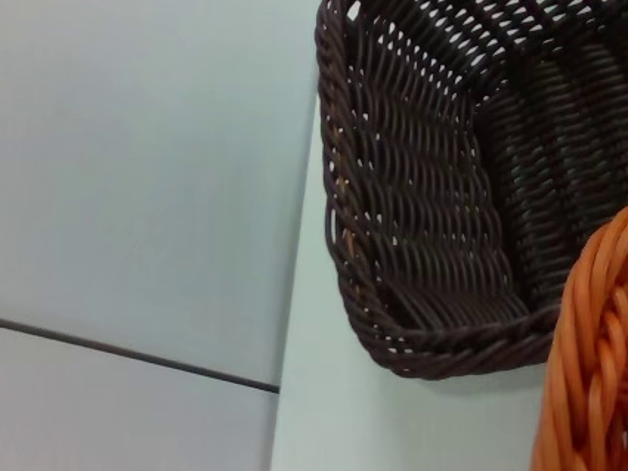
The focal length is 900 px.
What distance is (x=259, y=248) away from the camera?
19.49 inches

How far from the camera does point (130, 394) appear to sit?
0.41m

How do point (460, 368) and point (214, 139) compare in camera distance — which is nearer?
point (460, 368)

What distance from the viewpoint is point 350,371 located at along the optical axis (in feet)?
1.52

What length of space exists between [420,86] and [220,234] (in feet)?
0.42

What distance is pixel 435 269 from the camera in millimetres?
374

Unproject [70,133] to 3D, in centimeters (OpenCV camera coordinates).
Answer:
(-11.0, -4.6, 40.1)

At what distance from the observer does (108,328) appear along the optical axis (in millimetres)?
408

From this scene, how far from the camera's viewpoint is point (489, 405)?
41.0cm

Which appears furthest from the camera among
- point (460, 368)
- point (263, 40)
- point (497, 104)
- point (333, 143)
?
point (263, 40)

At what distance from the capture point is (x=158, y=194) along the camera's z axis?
44.0 cm

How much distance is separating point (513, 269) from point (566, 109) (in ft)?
0.26

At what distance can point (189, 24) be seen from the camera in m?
0.47

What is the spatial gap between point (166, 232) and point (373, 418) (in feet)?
0.45

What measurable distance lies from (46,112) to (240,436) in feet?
0.64

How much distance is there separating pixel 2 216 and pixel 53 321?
5.1 centimetres

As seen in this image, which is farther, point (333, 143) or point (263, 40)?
point (263, 40)

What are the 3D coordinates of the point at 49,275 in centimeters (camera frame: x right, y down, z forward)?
(-11.4, 1.7, 38.4)

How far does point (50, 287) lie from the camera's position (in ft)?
1.26

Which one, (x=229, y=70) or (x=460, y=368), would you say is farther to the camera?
(x=229, y=70)

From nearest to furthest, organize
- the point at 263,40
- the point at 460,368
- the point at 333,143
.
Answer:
the point at 460,368
the point at 333,143
the point at 263,40

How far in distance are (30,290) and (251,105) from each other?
18.0 cm

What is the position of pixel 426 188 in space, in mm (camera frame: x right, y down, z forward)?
(49, -21, 396)
